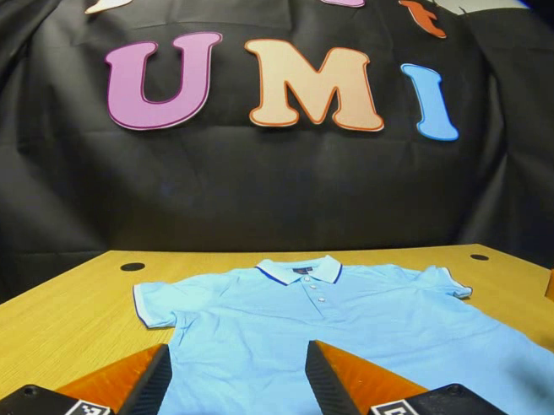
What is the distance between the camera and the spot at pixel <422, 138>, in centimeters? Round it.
65 centimeters
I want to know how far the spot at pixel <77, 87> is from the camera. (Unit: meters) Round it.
0.52 meters
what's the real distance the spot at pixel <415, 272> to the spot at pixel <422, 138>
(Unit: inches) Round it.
17 inches
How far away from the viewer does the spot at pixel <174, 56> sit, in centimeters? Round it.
56 centimeters
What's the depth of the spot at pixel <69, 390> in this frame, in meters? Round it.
0.05 meters
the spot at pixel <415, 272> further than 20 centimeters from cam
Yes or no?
Yes
